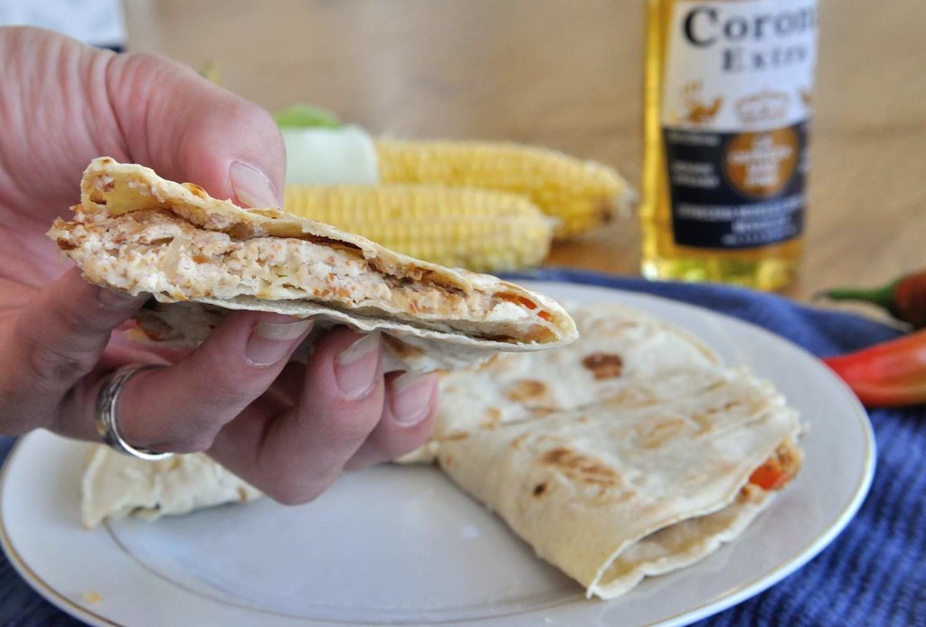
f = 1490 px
Query: Under 700 mm from the camera, the ear of corn located at x=432, y=223? Return a boolean.
Result: true
Query: From the camera, how far is the flour tortilla located at x=293, y=272 (mm)? Roughly is fine. Leave out the unit.
Result: 294
Query: What distance is the surface at x=746, y=504 from the camera at (mm)? Roughly is fine. Leave out the unit.
Result: 377
Query: Determine the distance from the flour tortilla located at x=293, y=272 to the silver ring on finger located at x=112, y=410. I need it in mm. Roughly is fine. Leave out the unit.
Result: 87
Query: i need the depth for the silver ring on finger
I need it in mm. Roughly is fine. Leave out the unit.
Result: 357
Query: What is the direct line distance between the surface at x=666, y=242 and the ear of corn located at x=432, y=223 (mm)? Roughly is fine. Leave out the unit.
Result: 95
Query: distance the surface at x=746, y=504 and the surface at x=694, y=473
I need it in mm. Roughly is fine. Leave out the unit.
Result: 16
